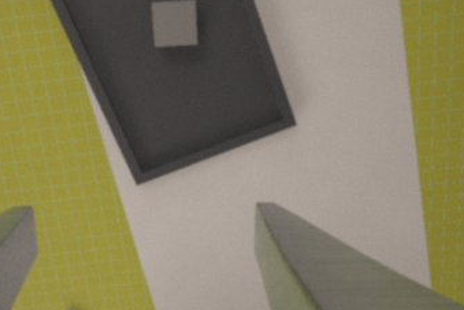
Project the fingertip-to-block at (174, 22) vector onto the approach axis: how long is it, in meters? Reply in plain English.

Moving straight along its axis, the tool tip reaches the level of the block at (174, 22) after 0.158 m.

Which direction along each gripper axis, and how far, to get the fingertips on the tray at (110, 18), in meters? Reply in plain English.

The TCP reaches the tray at (110, 18) after a tool-frame translation of 0.036 m left, 0.049 m up and 0.185 m forward.

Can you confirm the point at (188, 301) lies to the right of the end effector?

Yes

